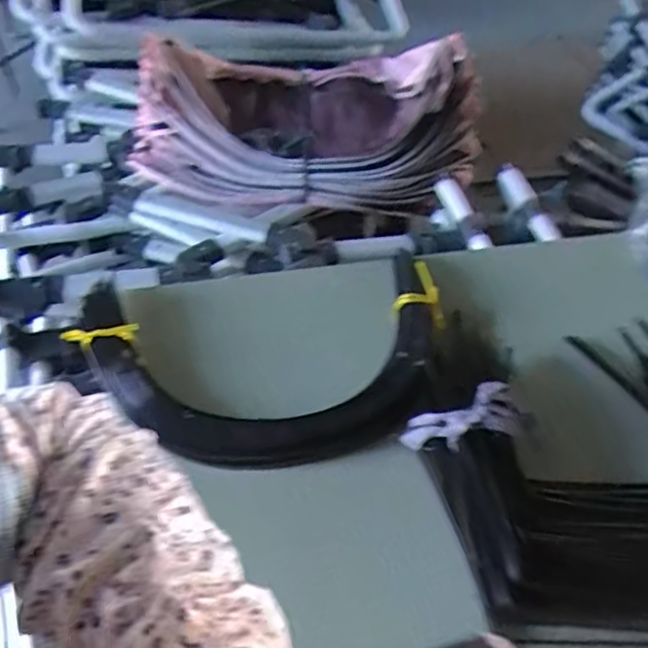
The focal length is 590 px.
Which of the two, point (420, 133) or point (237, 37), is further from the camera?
point (237, 37)

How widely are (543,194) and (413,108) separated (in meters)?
1.02

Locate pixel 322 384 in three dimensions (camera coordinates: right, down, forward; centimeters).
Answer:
(-0.3, 9.2, 89.9)

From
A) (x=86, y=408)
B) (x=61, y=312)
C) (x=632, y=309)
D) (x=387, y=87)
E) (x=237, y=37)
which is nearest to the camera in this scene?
(x=86, y=408)

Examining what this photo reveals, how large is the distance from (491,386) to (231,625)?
492 mm

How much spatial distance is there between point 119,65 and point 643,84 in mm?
1450

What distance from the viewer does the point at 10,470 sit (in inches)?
10.19

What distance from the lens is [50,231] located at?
1.24 meters

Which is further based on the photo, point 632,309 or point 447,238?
point 447,238

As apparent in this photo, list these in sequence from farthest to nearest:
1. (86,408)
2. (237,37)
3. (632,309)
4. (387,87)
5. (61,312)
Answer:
(237,37) → (387,87) → (61,312) → (632,309) → (86,408)

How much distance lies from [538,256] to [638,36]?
4.162 feet

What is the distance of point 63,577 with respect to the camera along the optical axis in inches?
9.25

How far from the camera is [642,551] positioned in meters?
0.57

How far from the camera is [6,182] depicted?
1417mm

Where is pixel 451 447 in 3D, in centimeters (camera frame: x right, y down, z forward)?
(14.0, 13.5, 64.7)

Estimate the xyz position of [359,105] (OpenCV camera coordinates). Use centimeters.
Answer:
(6.9, -43.0, 116.0)

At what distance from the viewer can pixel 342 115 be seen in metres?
1.14

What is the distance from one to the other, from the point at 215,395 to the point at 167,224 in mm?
432

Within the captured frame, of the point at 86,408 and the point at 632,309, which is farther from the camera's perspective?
the point at 632,309

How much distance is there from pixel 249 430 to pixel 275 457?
0.04m

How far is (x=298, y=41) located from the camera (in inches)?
56.31

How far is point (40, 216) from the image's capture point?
142.2 centimetres

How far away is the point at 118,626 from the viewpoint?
0.22m
